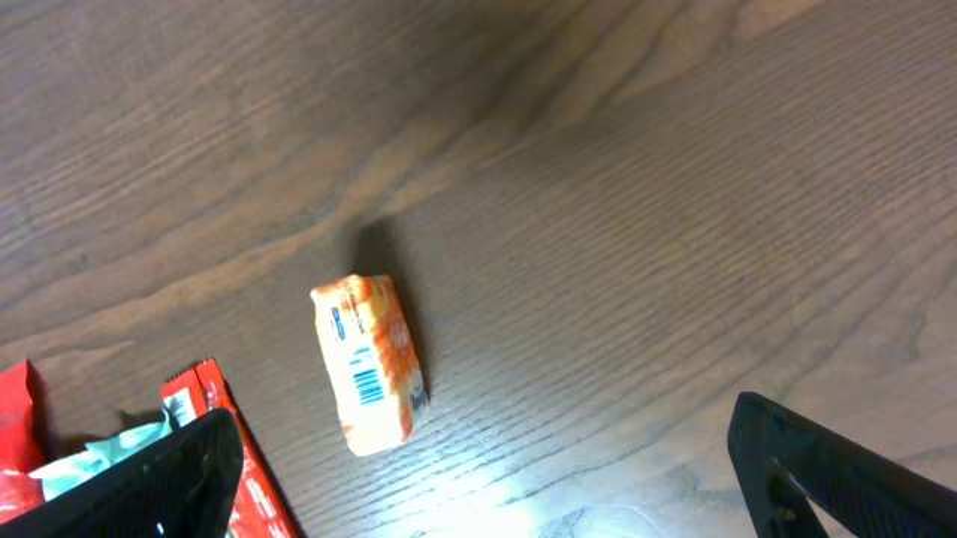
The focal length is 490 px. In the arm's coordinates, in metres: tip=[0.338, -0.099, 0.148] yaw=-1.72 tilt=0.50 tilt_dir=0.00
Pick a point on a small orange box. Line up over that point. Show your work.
Small orange box: at (370, 362)
Spot straight below the gripper: (500, 353)
Gap right in the image ≈ -0.053 m
Gap up in the image ≈ 0.001 m
Image right, in the arm's axes = (cos(yaw), sin(yaw)) = (cos(-1.72), sin(-1.72)) = (-0.149, -0.989)
Image up, in the arm's axes = (-sin(yaw), cos(yaw)) = (0.989, -0.149)
Move = gap right × image right + gap up × image up = -0.053 × (-0.149, -0.989) + 0.001 × (0.989, -0.149) = (0.009, 0.052) m
New position = tip + move = (0.338, -0.099) + (0.009, 0.052) = (0.347, -0.047) m
Length of the move = √(0.009² + 0.052²) = 0.053 m
Lined up before moving (within 0.02 m)? 0.053 ≥ 0.02, so no
